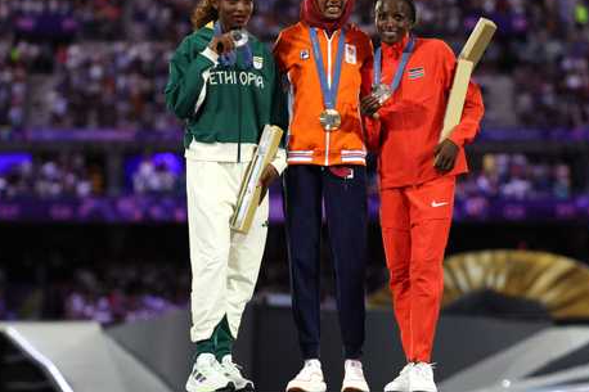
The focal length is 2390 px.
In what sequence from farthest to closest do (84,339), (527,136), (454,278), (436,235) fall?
1. (527,136)
2. (454,278)
3. (84,339)
4. (436,235)

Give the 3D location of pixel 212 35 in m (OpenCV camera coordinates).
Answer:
(-0.38, -0.76, 11.28)

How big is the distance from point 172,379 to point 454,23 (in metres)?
33.5

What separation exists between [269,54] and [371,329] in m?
7.41

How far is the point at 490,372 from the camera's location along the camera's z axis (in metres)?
20.8

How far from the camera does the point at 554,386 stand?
2176cm

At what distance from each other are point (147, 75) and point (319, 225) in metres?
39.6

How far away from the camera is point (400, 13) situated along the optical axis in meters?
11.3

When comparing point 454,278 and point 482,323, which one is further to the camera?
point 454,278

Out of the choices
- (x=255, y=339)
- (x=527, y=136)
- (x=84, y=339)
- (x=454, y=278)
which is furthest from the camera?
(x=527, y=136)

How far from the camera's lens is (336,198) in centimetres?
1101

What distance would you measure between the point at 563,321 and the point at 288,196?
1113 centimetres

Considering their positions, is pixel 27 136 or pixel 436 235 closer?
pixel 436 235

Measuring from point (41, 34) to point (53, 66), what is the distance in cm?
110

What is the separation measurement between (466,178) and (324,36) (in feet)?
116

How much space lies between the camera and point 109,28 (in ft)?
176

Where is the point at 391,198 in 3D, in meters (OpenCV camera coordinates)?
(0.46, 0.01, 11.30)

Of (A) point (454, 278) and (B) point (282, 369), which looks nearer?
(B) point (282, 369)

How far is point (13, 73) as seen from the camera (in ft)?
167

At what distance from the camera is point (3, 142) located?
47446mm

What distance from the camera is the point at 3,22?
177 ft

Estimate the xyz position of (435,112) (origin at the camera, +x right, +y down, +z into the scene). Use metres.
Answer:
(0.67, -0.40, 11.34)

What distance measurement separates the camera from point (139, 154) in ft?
157
